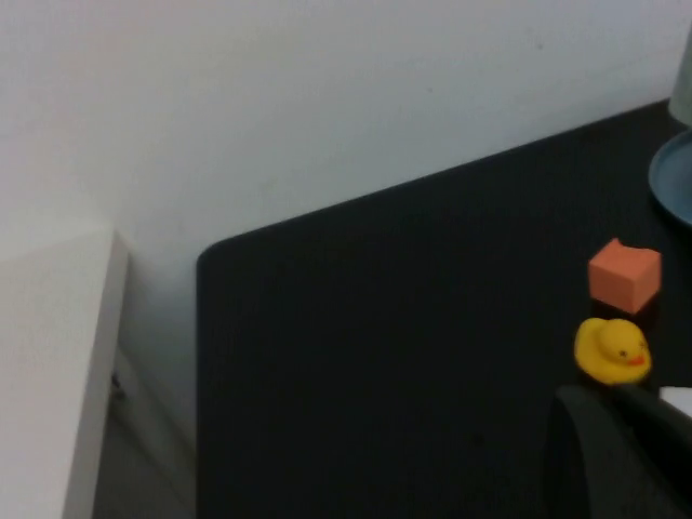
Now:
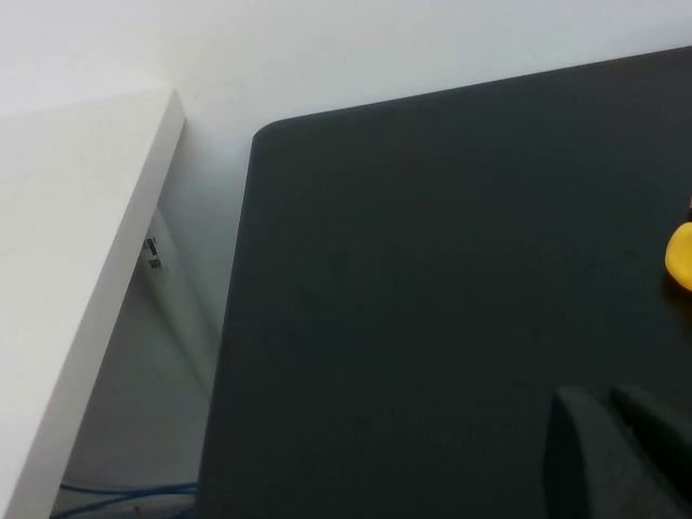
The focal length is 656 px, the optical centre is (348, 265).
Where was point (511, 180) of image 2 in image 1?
[436, 283]
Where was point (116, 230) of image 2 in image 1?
[80, 395]
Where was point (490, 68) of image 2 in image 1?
[403, 171]
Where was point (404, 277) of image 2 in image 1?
[355, 397]
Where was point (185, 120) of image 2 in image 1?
[129, 256]
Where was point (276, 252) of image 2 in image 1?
[234, 387]
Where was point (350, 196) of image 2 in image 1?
[295, 318]
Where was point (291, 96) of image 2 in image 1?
[226, 221]
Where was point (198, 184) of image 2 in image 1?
[149, 311]
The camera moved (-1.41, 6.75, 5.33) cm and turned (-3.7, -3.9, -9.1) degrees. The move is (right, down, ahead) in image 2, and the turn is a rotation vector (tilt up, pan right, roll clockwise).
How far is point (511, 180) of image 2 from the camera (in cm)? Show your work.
Match in image 1: (436, 283)
Lens distortion: small
Corrected for the turn = (436, 283) rotated by (3.7, 3.9, 9.1) degrees = (481, 258)
Parallax in y = 258 − 180 = 78 px
Pixels from centre = 258 − 265 = -7 px
Depth = (focal length × move down − pixels from centre × move ahead) / parallax = (656 × 6.75 − (-7) × 5.33) / 78 = (4428 − (-37.31)) / 78 = 4465.31 / 78 = 57.2 cm
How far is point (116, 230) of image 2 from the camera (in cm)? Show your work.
Match in image 1: (80, 395)
Lens distortion: small
Corrected for the turn = (80, 395) rotated by (3.7, 3.9, 9.1) degrees = (119, 310)
Parallax in y = 310 − 230 = 80 px
Pixels from centre = 310 − 265 = 45 px
Depth = (focal length × move down − pixels from centre × move ahead) / parallax = (656 × 6.75 − 45 × 5.33) / 80 = (4428 − 239.85) / 80 = 4188.15 / 80 = 52.4 cm
